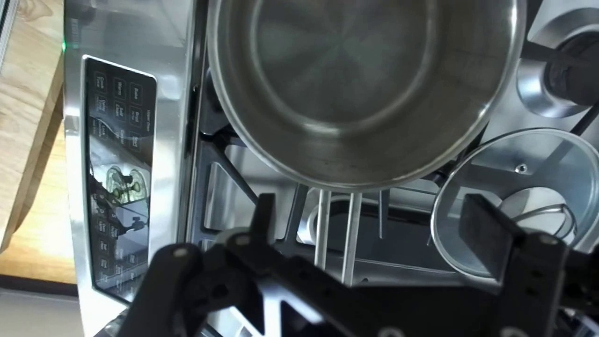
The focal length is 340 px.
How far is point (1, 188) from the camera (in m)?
0.561
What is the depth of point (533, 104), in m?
0.375
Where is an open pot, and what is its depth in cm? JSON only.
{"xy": [356, 94], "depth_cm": 29.1}
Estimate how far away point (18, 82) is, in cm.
49.8
